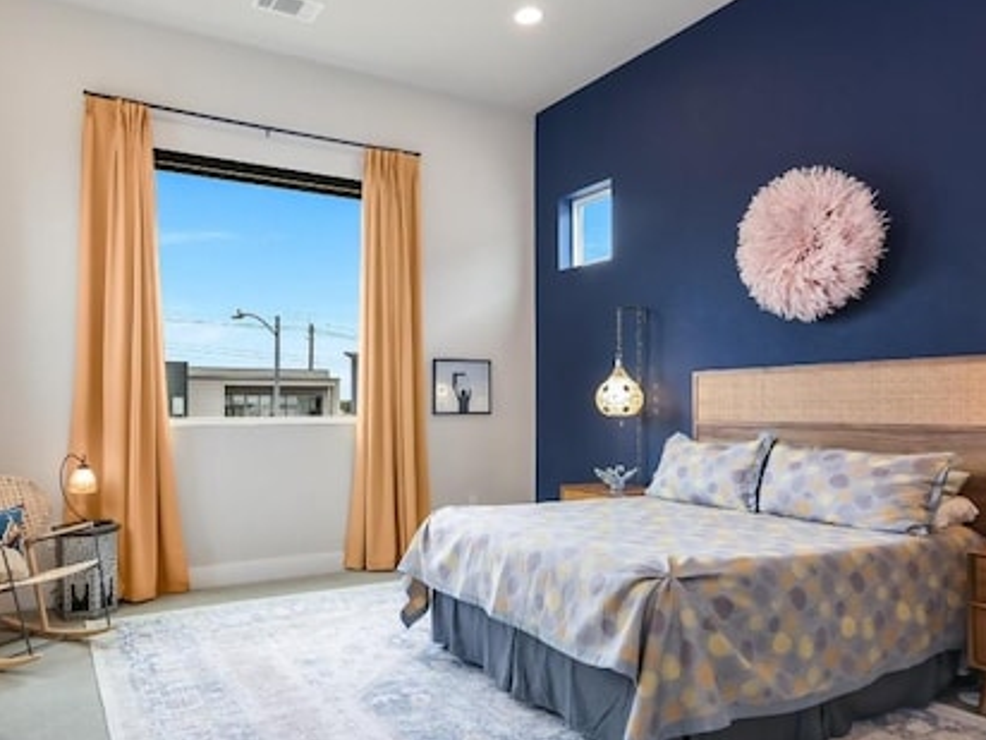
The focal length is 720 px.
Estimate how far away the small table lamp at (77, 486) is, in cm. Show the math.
Opposite edges: (76, 452), (83, 521)
True size: about 38.7 cm
Apparent size = sqrt((83 - 76)^2 + (521 - 452)^2) = 69 px
Depth = focal length * true size / apparent size = 720 * 38.7 / 69 = 403.8 cm
